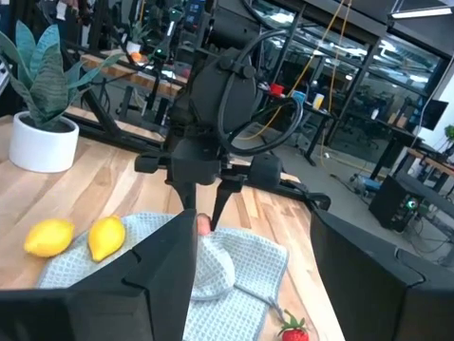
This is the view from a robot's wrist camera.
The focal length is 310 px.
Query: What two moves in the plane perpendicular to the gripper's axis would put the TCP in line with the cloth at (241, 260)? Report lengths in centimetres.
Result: 0.3 to the right, then 24.5 down
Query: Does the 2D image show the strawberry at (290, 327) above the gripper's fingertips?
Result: no
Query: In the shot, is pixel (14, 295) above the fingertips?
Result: no
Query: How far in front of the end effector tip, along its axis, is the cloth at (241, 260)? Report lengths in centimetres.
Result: 30.7
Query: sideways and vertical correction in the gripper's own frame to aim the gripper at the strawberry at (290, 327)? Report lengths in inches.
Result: 2.5 to the right, then 11.0 down
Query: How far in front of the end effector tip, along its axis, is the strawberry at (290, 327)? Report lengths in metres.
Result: 0.212
